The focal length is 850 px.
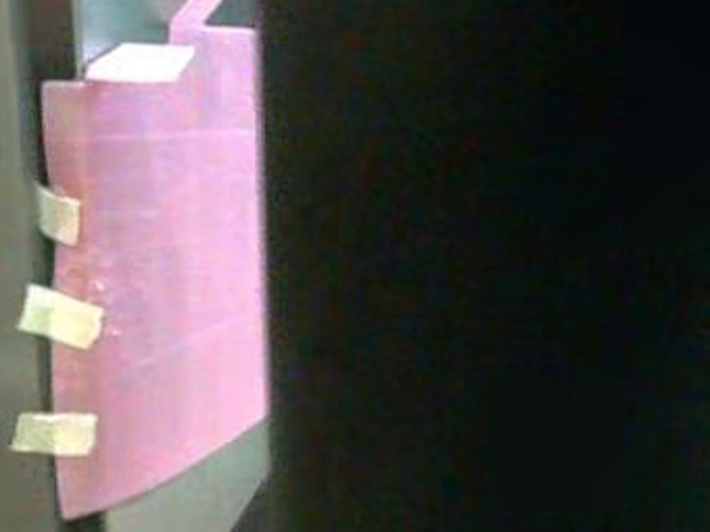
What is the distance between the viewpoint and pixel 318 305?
66 mm

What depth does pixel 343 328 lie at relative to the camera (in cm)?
6.6

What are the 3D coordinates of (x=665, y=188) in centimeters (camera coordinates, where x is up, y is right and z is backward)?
(0.5, 2.1, -5.8)

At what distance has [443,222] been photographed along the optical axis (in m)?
0.062

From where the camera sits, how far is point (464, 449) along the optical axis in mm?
64

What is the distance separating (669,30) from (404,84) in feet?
0.058

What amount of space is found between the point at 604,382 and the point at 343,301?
0.020m

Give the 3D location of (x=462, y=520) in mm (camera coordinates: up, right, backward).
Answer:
(-20, 8, -65)

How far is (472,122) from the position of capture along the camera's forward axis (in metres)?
0.060

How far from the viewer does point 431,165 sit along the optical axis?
6.2cm

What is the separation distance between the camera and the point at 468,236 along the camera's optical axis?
0.062 meters

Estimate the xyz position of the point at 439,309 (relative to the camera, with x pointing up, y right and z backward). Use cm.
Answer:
(-0.3, 0.6, -6.3)

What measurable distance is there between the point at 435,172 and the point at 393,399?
0.057 ft

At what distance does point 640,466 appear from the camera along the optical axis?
0.209ft

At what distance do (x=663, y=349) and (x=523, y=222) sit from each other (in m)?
0.013

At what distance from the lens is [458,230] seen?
0.062m

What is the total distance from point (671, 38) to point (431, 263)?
22 mm
